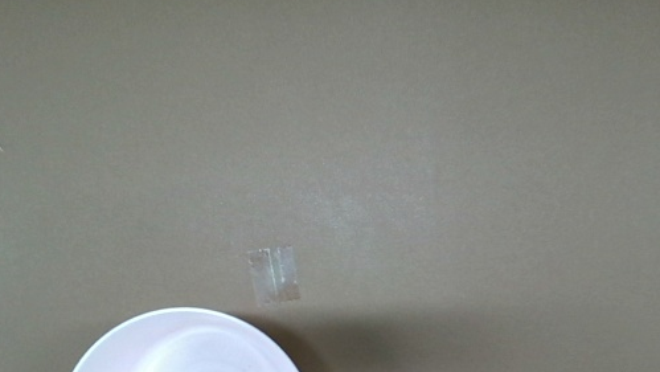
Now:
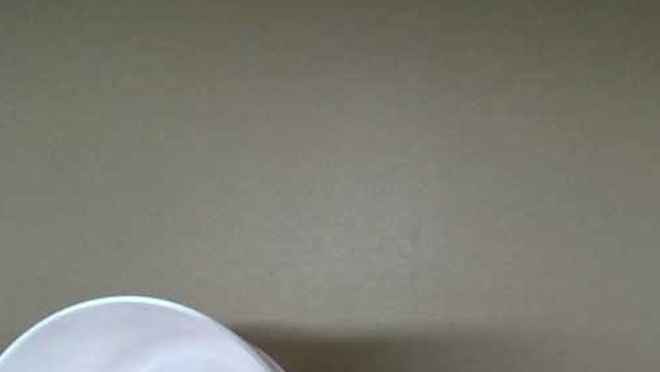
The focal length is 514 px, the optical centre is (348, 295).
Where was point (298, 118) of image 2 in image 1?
[319, 28]
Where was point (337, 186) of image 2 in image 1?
[360, 91]
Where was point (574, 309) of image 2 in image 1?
[587, 193]
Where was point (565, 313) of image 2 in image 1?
[579, 198]
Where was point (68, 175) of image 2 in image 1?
[106, 96]
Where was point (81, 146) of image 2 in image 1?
[116, 68]
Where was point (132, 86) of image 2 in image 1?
[160, 7]
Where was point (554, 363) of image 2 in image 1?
[571, 245]
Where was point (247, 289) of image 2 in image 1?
[283, 193]
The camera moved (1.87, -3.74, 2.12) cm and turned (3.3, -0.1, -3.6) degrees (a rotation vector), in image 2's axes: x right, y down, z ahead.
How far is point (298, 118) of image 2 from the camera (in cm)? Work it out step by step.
Same point in image 1: (319, 28)
Lens distortion: small
With the camera's turn undone = (319, 28) rotated by (-3.3, 0.1, 3.6) degrees = (336, 63)
Shift in y = 63 - 118 = -55 px
Pixels from centre = 63 - 295 = -232 px
Depth = (focal length * move down - pixels from centre * move ahead) / shift = (514 * (-3.74) - (-232) * 2.12) / (-55) = (-1922.36 - (-491.84)) / (-55) = -1430.52 / (-55) = 26.0 cm
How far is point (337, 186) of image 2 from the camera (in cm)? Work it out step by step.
Same point in image 1: (360, 91)
Lens distortion: small
With the camera's turn undone = (360, 91) rotated by (-3.3, 0.1, 3.6) degrees = (372, 126)
Shift in y = 126 - 186 = -60 px
Pixels from centre = 126 - 295 = -169 px
Depth = (focal length * move down - pixels from centre * move ahead) / shift = (514 * (-3.74) - (-169) * 2.12) / (-60) = (-1922.36 - (-358.28)) / (-60) = -1564.08 / (-60) = 26.1 cm
